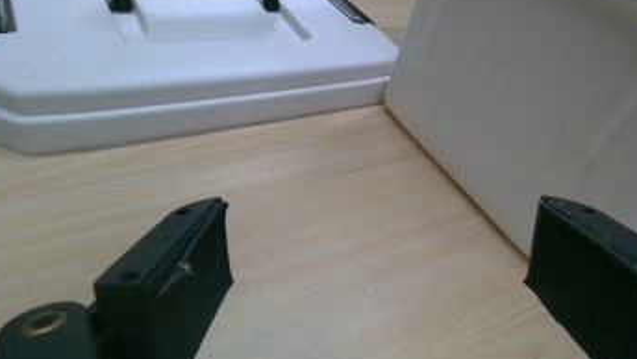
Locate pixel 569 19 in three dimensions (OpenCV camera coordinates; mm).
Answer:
(111, -71, 174)

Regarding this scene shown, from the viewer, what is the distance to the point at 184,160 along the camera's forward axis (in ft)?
0.72

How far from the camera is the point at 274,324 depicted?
16.8cm

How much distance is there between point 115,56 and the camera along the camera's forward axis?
217 millimetres

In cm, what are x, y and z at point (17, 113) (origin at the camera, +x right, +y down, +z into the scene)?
(-13.7, -3.0, 19.1)

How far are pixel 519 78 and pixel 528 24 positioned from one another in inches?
1.00

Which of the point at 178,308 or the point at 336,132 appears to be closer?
the point at 178,308

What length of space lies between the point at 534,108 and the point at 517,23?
0.139 feet

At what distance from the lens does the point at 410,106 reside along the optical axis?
269 mm

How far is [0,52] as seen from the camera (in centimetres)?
19.9

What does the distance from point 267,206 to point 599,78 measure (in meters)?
0.17

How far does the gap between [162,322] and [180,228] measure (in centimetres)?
1.9

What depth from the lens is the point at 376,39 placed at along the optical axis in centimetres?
29.6

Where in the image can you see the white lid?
[162,56]

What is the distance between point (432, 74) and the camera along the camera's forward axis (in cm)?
24.7

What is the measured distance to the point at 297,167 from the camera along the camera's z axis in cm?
23.5

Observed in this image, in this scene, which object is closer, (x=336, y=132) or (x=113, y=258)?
(x=113, y=258)

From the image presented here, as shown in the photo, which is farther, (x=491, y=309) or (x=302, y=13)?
(x=302, y=13)
